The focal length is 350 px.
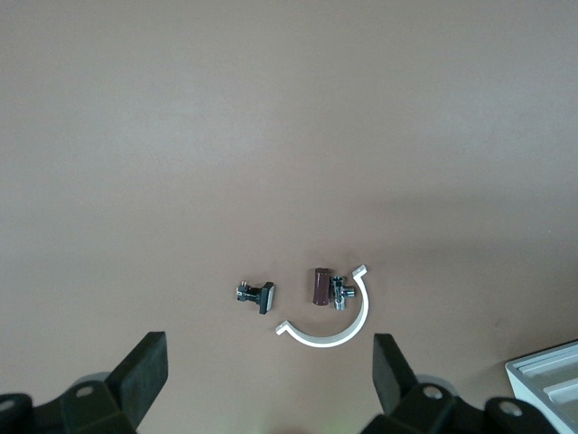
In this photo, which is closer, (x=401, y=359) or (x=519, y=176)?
(x=401, y=359)

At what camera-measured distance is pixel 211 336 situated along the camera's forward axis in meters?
0.66

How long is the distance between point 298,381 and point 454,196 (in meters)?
0.44

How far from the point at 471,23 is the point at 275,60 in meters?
0.32

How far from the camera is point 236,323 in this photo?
0.65m

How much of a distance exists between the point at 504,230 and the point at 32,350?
2.986 feet

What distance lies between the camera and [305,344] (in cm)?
63.3

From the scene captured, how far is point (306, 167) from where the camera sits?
23.57 inches

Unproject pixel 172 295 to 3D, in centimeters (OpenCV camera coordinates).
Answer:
(-22.1, 13.8, 64.8)

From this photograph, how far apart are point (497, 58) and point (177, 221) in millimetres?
598

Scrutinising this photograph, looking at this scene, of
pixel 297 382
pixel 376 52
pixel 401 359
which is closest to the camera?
pixel 401 359

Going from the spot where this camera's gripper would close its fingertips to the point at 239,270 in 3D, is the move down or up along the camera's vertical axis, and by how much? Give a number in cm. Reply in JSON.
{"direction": "down", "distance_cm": 2.8}

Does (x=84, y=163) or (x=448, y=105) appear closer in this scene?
(x=448, y=105)

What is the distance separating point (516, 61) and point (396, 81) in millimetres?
192

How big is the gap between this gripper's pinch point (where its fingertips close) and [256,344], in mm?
526

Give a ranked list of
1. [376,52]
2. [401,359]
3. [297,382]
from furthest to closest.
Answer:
[297,382], [376,52], [401,359]

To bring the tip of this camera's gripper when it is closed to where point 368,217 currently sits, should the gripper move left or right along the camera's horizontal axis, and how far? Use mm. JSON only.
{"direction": "right", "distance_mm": 144}

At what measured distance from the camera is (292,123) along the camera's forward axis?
587mm

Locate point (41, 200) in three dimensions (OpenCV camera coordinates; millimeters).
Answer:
(-452, -37, 627)

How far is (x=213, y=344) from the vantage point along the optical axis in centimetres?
66.2

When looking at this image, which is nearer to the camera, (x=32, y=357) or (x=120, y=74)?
(x=120, y=74)

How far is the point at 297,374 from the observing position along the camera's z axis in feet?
2.18

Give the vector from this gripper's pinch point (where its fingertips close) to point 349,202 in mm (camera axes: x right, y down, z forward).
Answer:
(109, -95, 441)

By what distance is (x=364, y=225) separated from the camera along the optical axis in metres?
0.61

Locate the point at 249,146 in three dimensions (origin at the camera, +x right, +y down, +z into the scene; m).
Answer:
(-0.072, -0.126, 0.596)

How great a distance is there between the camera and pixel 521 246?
607 mm

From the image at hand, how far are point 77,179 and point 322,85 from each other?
460 mm
